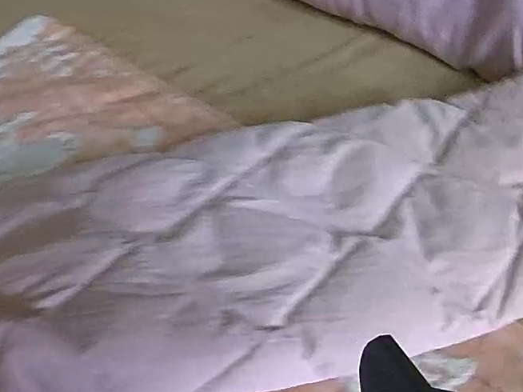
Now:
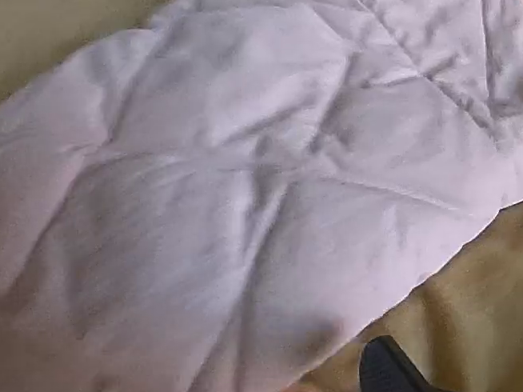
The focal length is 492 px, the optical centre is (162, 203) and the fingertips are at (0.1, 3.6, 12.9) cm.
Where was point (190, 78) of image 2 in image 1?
[490, 145]
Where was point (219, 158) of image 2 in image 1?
[504, 192]
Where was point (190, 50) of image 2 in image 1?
[488, 129]
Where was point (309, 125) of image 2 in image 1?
out of view
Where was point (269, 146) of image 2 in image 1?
out of view
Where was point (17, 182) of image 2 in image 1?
[374, 166]
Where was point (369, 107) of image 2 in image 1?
out of view
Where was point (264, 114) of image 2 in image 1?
out of view
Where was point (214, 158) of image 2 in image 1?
[501, 192]
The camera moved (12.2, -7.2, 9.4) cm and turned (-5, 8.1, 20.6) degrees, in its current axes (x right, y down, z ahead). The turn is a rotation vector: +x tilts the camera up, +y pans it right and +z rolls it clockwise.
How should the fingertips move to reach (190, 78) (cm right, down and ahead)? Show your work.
In image 1: (490, 145)
Lens distortion: too large to triangulate
Depth ≈ 16.7 cm
Right of the camera = (x − centre x) × depth ÷ focal length = (190 − 162) × 16.7 ÷ 492 = 1.0 cm
Down from the camera = (y − centre y) × depth ÷ focal length = (78 − 203) × 16.7 ÷ 492 = -4.2 cm
Offset = (right, down, depth) − fingertips = (1.0, -4.2, 16.7) − (0.1, 3.6, 12.9) = (0.9, -7.8, 3.8) cm
Is that point where the fingertips would close? no
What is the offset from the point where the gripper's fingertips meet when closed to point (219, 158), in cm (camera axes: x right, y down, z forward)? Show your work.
In image 1: (504, 192)
Lens distortion: too large to triangulate
Depth ≈ 14.9 cm
Right of the camera = (x − centre x) × depth ÷ focal length = (219 − 162) × 14.9 ÷ 492 = 1.7 cm
Down from the camera = (y − centre y) × depth ÷ focal length = (158 − 203) × 14.9 ÷ 492 = -1.4 cm
Offset = (right, down, depth) − fingertips = (1.7, -1.4, 14.9) − (0.1, 3.6, 12.9) = (1.6, -5.0, 2.0) cm
Is that point where the fingertips would close? no
